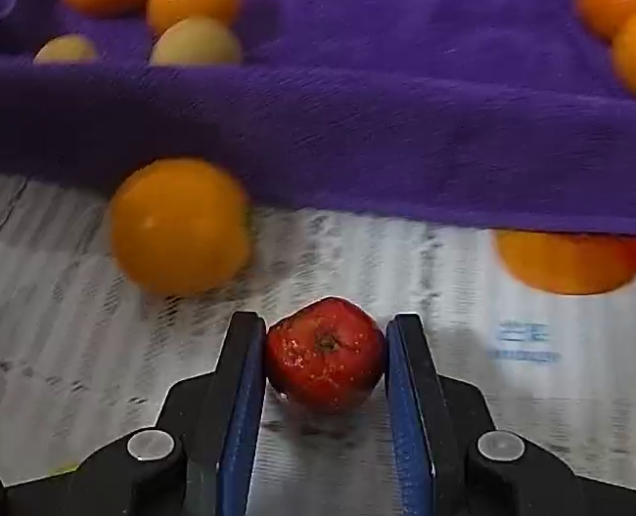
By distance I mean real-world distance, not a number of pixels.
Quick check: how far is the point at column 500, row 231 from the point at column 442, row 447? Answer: 8.4 centimeters.
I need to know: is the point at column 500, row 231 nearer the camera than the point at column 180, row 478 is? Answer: No.
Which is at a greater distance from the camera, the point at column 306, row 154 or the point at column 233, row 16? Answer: The point at column 233, row 16.
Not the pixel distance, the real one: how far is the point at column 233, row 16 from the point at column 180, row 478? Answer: 15.3 centimeters.
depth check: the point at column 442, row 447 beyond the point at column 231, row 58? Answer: No.
